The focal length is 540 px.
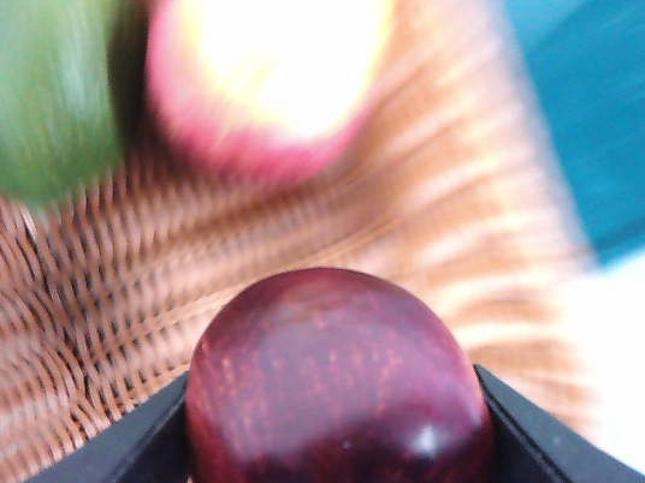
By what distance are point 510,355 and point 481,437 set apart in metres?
0.10

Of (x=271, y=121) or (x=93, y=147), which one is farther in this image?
(x=93, y=147)

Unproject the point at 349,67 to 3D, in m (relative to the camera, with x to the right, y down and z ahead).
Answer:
(0.007, -0.047, 0.150)

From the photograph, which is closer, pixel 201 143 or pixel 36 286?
pixel 201 143

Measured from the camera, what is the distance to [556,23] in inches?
9.23

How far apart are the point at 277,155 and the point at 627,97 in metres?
0.17

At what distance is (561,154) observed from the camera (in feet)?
0.76

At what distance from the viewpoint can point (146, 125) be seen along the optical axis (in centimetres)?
20.5

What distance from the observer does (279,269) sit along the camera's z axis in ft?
0.69

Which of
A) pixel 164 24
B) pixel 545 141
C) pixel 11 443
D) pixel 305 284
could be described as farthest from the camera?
pixel 545 141

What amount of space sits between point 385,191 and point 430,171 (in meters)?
0.02

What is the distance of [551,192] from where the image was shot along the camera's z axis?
0.757ft

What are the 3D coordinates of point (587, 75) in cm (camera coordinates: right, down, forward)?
(11.5, -7.2, 23.6)

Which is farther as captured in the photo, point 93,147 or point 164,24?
point 93,147

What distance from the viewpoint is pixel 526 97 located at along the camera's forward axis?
0.23m

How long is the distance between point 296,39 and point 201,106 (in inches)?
1.22

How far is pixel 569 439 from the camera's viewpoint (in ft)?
0.28

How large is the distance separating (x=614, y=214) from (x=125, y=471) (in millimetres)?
221

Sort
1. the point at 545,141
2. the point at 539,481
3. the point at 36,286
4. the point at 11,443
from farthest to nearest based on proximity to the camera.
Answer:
the point at 545,141, the point at 36,286, the point at 11,443, the point at 539,481

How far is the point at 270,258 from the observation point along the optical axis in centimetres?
21.0

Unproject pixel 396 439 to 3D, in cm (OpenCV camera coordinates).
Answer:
(1.2, 3.3, 9.0)

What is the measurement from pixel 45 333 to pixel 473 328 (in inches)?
6.00

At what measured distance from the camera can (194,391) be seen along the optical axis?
0.10 meters
